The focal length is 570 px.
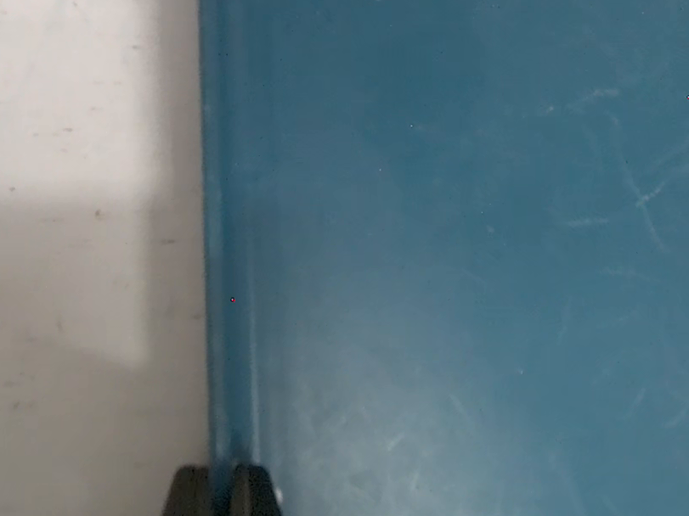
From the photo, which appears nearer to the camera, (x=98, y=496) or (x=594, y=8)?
(x=98, y=496)

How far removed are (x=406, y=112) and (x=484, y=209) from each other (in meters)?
0.02

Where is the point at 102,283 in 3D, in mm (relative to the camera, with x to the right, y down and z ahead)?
(-40, 4, 91)

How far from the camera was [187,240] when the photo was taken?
0.10 meters

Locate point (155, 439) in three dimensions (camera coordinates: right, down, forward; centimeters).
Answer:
(-3.3, 2.8, 9.8)

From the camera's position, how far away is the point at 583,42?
0.12 meters

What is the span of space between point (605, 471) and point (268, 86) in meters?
0.09

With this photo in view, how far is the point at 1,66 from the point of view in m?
0.08

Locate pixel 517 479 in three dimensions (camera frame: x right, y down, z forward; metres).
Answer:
(0.029, 0.036, 0.117)

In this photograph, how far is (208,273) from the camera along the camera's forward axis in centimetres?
9.6

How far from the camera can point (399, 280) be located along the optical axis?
10.6 cm

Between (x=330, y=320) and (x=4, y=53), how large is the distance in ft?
0.23

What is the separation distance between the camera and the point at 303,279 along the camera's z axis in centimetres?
10.0

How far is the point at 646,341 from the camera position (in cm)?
12.4

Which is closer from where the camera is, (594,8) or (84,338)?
(84,338)

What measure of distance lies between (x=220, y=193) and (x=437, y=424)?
0.05 meters

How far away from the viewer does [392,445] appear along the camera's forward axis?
0.356ft

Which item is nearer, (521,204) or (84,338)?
(84,338)

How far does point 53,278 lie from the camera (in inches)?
3.45

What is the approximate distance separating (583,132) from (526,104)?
1.3 centimetres

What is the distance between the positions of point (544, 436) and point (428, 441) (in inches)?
0.86
